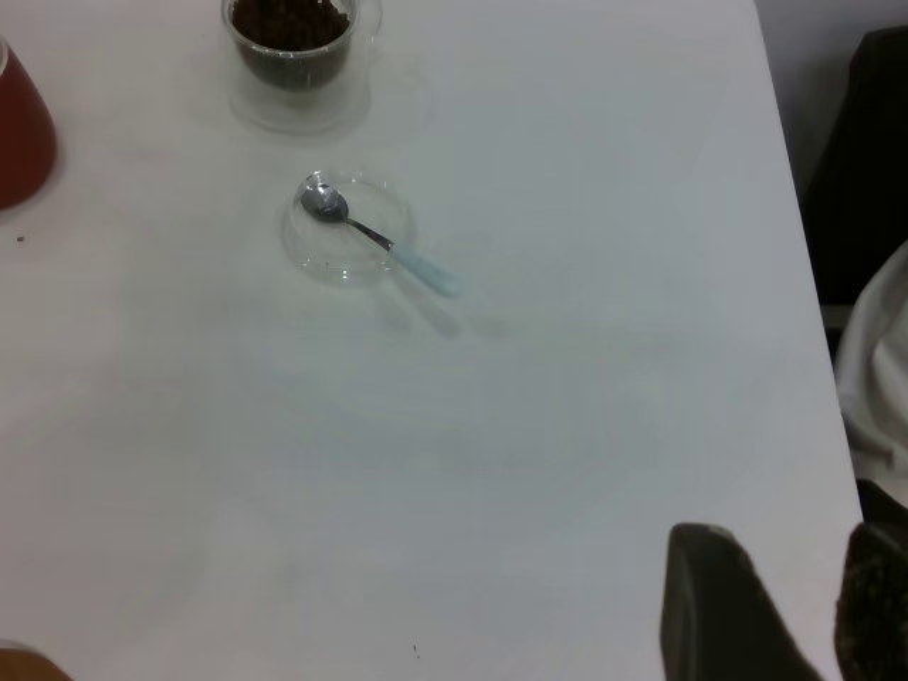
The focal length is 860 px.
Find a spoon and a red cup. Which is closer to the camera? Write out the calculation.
Spoon: at (322, 202), depth ~ 57.6 cm
Red cup: at (26, 126), depth ~ 52.1 cm
Comparison: 52.1 < 57.6
Closer to the camera: red cup
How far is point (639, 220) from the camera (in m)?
0.596
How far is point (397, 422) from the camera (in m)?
0.504
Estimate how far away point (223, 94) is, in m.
0.628
